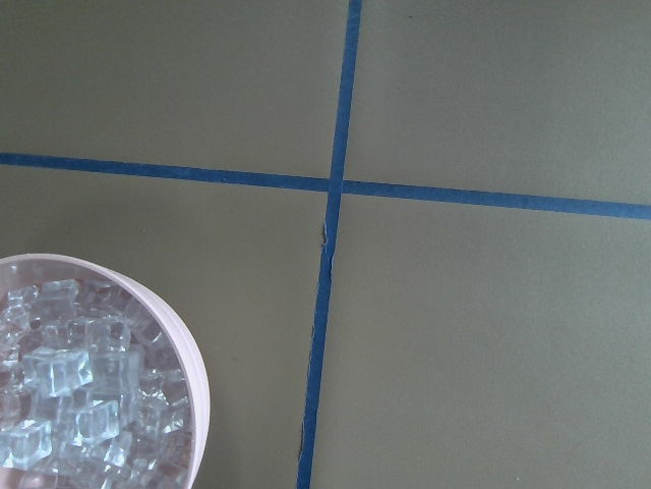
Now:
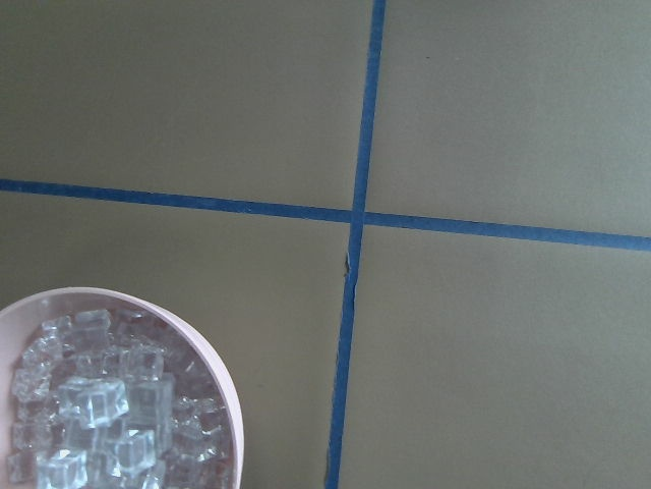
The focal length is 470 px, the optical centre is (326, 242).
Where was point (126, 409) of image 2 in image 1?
[90, 379]
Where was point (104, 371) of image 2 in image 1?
[69, 341]
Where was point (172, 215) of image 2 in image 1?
[146, 185]
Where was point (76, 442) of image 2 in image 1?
[43, 413]
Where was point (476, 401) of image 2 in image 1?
[457, 377]
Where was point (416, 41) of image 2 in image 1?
out of view
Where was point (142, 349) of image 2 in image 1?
[110, 320]
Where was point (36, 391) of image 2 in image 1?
[5, 362]
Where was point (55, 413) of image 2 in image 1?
[22, 383]
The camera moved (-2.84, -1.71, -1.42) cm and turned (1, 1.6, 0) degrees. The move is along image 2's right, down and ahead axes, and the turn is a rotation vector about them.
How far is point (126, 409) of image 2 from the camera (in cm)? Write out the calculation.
Same point in image 1: (90, 379)
Lens distortion: small
Without the rotation = (90, 379) rotated by (-1, -1.6, 0) degrees = (72, 390)
Parallax in x = 72 - 126 = -54 px
Pixels from centre = 72 - 326 = -254 px
Depth = (focal length * move right - pixels from centre * move ahead) / parallax = (470 * (-2.84) - (-254) * (-1.42)) / (-54) = (-1334.8 - 360.68) / (-54) = -1695.48 / (-54) = 31.4 cm
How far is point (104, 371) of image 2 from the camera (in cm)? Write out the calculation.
Same point in image 1: (69, 341)
Lens distortion: small
Without the rotation = (69, 341) rotated by (-1, -1.6, 0) degrees = (51, 351)
Parallax in x = 51 - 104 = -53 px
Pixels from centre = 51 - 326 = -275 px
Depth = (focal length * move right - pixels from centre * move ahead) / parallax = (470 * (-2.84) - (-275) * (-1.42)) / (-53) = (-1334.8 - 390.5) / (-53) = -1725.3 / (-53) = 32.6 cm
